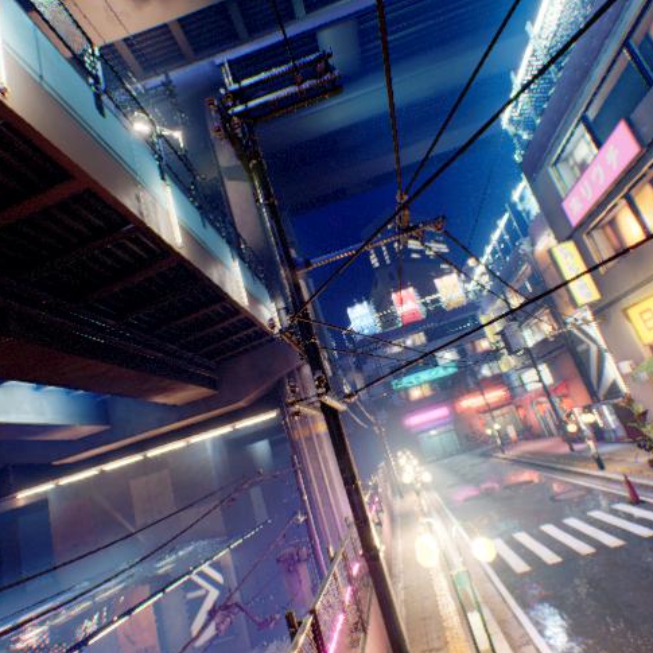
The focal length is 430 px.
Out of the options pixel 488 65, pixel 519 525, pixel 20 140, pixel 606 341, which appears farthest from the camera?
pixel 488 65

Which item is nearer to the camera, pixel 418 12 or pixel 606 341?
pixel 606 341

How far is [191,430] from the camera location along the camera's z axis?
21.1m

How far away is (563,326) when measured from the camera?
24.8 m

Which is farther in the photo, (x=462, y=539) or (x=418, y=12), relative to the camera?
(x=418, y=12)

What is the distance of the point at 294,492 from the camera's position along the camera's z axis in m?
76.2

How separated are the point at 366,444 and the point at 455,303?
70.0 ft

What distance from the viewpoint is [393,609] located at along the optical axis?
4847 millimetres

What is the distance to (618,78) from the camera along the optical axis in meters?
12.6

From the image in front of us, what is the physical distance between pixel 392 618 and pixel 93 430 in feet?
63.3

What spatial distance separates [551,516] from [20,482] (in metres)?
24.2

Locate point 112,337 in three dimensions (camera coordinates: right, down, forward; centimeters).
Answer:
(-611, 33, 1230)

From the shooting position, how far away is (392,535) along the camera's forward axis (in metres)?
16.5

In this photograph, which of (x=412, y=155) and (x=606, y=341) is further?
(x=412, y=155)

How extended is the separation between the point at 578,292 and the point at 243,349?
14441 millimetres

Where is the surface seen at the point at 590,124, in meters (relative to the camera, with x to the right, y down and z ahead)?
(8.80, -6.71, 14.46)

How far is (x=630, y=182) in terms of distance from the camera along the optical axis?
12.6 meters

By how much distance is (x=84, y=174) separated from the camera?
7.60 metres

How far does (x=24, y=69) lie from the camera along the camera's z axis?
22.2 feet

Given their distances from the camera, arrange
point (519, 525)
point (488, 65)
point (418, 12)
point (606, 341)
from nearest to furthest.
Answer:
point (519, 525) → point (606, 341) → point (418, 12) → point (488, 65)

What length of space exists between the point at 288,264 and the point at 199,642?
29.3 metres

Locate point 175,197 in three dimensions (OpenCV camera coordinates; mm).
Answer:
(-4114, -3502, 11828)

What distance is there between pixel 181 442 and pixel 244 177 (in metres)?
14.3
